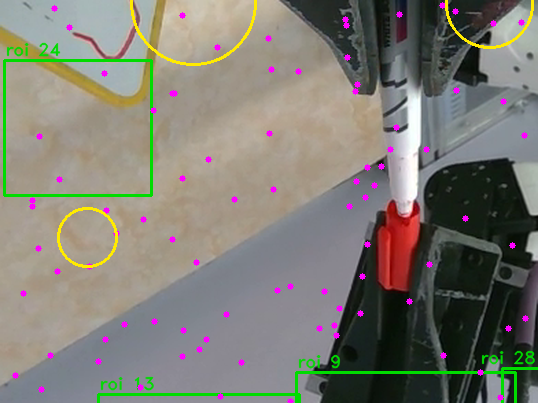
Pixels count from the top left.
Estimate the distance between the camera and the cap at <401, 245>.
19.3 cm.
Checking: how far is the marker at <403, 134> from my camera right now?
14.5 cm.
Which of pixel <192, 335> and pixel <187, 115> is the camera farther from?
Pixel <192, 335>.
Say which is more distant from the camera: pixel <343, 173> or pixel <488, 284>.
Pixel <343, 173>.
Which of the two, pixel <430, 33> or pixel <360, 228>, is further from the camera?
Pixel <360, 228>.
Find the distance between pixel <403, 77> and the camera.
11.7 cm.
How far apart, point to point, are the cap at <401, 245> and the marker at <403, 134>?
5.8 cm.
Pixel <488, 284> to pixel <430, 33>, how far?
18.5 cm.
